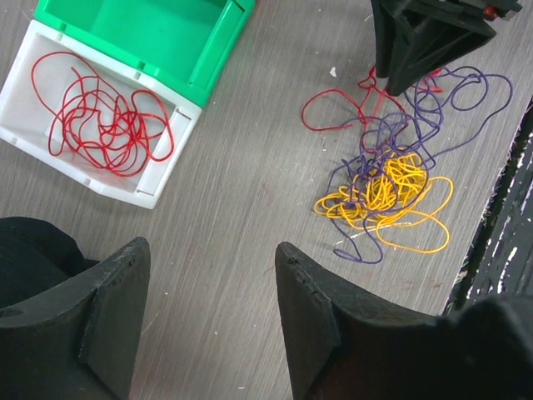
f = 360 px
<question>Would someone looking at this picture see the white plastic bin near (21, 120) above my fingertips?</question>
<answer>Yes.</answer>
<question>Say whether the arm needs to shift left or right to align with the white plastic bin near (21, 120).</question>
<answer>Hmm, left.</answer>
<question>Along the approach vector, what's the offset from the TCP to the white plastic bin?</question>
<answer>Around 23.3 centimetres to go.</answer>
